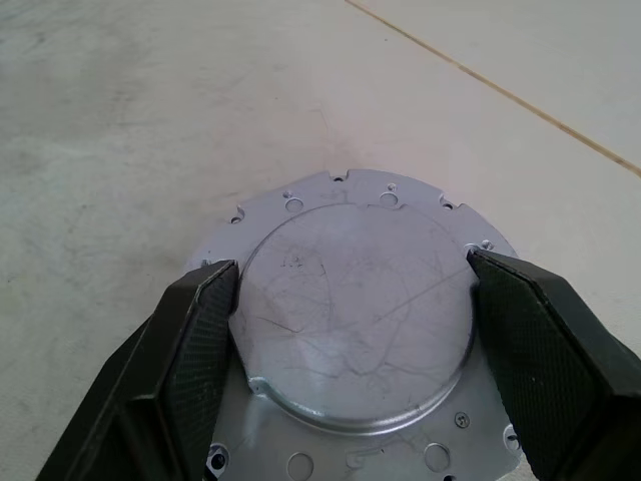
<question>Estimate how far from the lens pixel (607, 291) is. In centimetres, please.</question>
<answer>Estimated at 11.7 cm.</answer>
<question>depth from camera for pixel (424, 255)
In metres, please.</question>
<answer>0.098 m, roughly.</answer>
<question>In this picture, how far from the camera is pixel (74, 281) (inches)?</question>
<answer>Somewhere near 4.7 in.</answer>
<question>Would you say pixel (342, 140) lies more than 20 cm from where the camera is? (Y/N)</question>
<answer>N.</answer>
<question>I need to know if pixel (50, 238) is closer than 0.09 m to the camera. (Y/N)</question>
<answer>N.</answer>
